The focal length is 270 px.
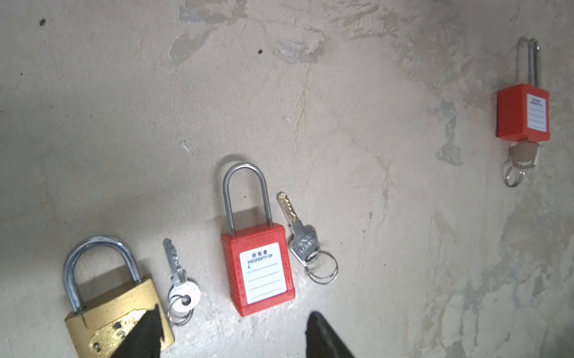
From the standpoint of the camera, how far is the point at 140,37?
0.16 meters

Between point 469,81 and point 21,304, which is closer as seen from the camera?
point 21,304

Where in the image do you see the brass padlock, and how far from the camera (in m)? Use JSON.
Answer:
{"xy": [109, 317], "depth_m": 0.132}

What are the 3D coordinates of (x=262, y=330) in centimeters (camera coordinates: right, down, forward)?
(-1.9, 9.9, 19.2)

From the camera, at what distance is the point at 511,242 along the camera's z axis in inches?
12.44

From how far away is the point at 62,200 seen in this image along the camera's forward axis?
135 mm

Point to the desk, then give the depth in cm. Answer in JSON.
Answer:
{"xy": [29, 107], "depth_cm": 12.8}

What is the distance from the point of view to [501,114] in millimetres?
308

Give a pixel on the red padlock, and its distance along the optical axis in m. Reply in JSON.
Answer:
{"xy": [258, 271], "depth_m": 0.170}

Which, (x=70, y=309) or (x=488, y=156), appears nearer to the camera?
(x=70, y=309)

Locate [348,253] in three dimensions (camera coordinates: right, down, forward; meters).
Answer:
(0.045, 0.054, 0.227)

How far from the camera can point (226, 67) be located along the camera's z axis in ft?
0.60

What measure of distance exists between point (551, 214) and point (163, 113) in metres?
0.40

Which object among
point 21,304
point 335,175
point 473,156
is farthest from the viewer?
point 473,156

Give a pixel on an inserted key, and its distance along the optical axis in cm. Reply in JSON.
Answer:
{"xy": [522, 153], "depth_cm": 30.9}

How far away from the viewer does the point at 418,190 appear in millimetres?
262

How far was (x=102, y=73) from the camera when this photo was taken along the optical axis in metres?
0.15

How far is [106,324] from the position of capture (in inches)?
5.19

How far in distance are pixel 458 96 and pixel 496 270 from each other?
159mm

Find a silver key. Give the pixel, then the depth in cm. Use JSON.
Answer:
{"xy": [302, 239], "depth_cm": 20.6}

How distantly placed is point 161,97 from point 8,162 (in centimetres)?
9.2

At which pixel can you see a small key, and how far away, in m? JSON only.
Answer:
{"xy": [181, 287], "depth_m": 0.164}

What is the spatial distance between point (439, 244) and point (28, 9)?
344 millimetres
